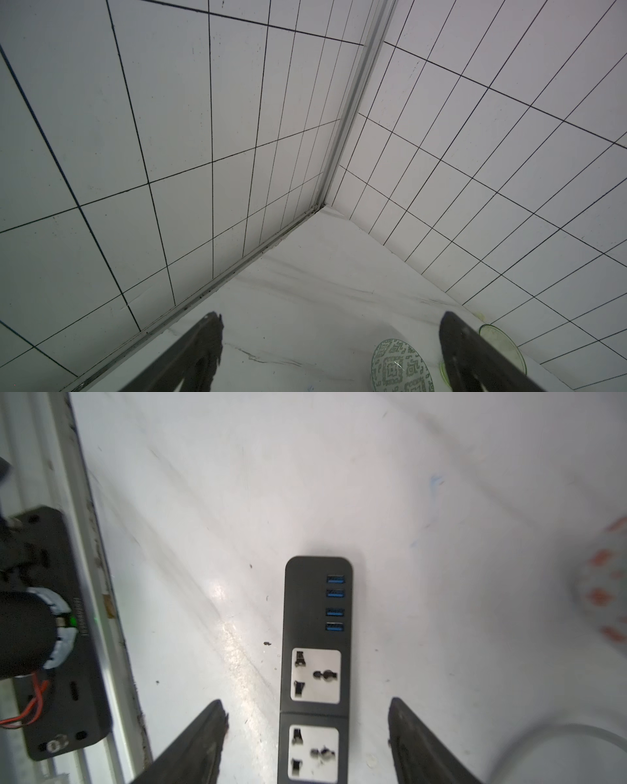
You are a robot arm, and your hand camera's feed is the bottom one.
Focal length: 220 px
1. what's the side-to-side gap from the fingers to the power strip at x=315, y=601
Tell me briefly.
From here, 0.6 centimeters to the right.
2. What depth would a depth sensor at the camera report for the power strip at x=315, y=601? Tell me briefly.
Around 15.4 centimeters.
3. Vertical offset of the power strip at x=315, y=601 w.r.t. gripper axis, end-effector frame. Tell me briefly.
Go 1.1 centimeters up.
